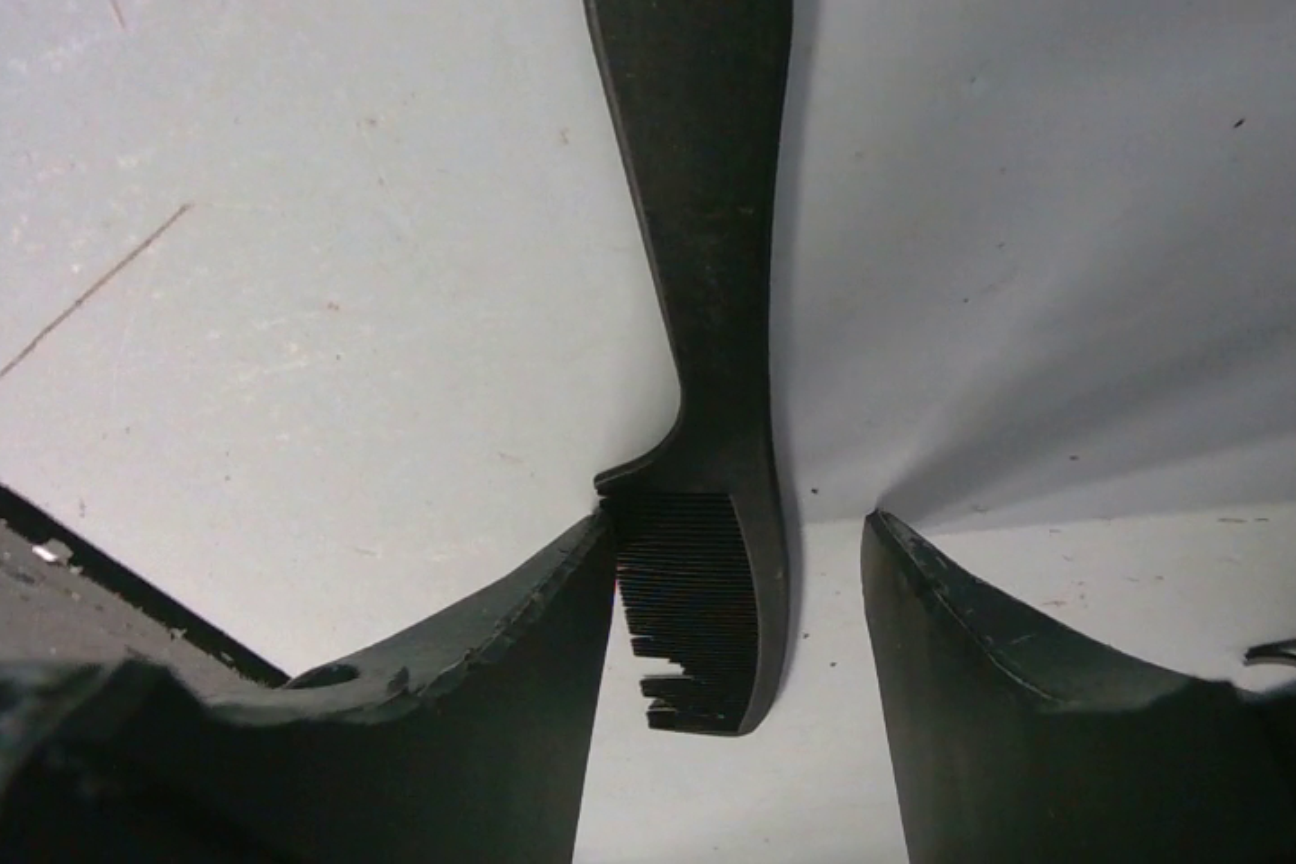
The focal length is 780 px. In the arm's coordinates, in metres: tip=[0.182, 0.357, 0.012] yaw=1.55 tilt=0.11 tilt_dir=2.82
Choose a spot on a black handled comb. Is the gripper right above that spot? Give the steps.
Black handled comb: at (692, 54)
Going straight down, the gripper lands at: (736, 524)
Error right in the image ≈ -0.004 m
Error up in the image ≈ 0.088 m
Image right, in the arm's axes = (cos(yaw), sin(yaw)) = (cos(1.55), sin(1.55)) = (0.021, 1.000)
Image up, in the arm's axes = (-sin(yaw), cos(yaw)) = (-1.000, 0.021)
Move = error right × image right + error up × image up = -0.004 × (0.021, 1.000) + 0.088 × (-1.000, 0.021) = (-0.088, -0.002) m
New position = tip + move = (0.182, 0.357) + (-0.088, -0.002) = (0.094, 0.355) m
Distance to move = √((-0.088)² + (-0.002)²) = 0.088 m
Lined up (within 0.02 m)? 0.088 ≥ 0.02, so no
